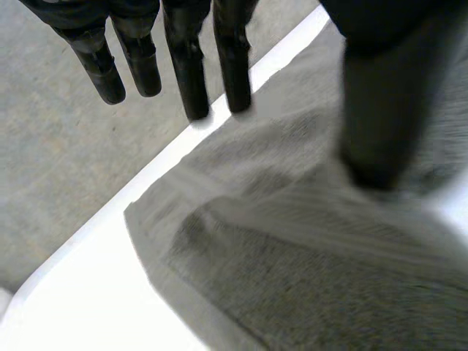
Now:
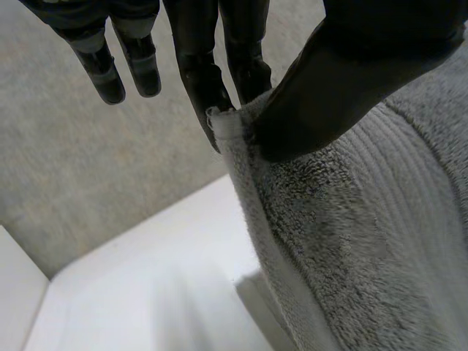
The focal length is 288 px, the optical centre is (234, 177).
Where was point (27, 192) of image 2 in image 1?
out of view
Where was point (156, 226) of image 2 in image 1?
[112, 206]
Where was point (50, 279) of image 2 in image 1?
[13, 294]
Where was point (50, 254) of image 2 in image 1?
[7, 268]
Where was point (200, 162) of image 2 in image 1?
[146, 128]
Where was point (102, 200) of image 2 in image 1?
[46, 196]
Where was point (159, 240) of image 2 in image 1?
[112, 219]
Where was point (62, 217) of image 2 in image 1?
[6, 225]
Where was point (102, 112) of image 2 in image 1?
[11, 98]
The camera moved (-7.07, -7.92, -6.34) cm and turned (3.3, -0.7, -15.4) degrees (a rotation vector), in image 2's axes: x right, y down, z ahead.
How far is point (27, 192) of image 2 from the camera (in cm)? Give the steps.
Same point in image 1: out of view, so can't triangulate
Estimated depth ≈ 56.6 cm
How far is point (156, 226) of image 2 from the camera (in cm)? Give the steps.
Same point in image 1: (112, 206)
Lens distortion: small
With the camera's turn undone = (112, 206) rotated by (-3.3, 0.7, 15.4) degrees = (110, 189)
Parallax in x = 110 - 156 = -46 px
Pixels from centre = 110 - 234 = -124 px
Depth = (focal length * move right - pixels from centre * move ahead) / parallax = (288 * (-7.07) - (-124) * (-6.34)) / (-46) = (-2036.16 - 786.16) / (-46) = -2822.32 / (-46) = 61.4 cm
